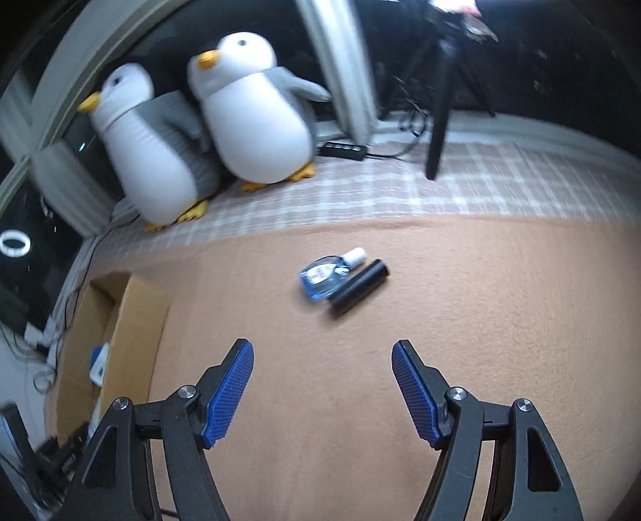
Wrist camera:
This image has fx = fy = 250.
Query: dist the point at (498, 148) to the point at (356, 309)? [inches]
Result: 11.8 inches.
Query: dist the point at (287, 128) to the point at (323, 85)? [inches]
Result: 4.2 inches.
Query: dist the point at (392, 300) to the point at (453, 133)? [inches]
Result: 10.9 inches.
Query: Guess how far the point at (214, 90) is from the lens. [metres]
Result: 0.192 metres.
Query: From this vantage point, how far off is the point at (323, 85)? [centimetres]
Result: 26.0 centimetres.
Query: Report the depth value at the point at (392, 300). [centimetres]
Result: 18.5 centimetres.
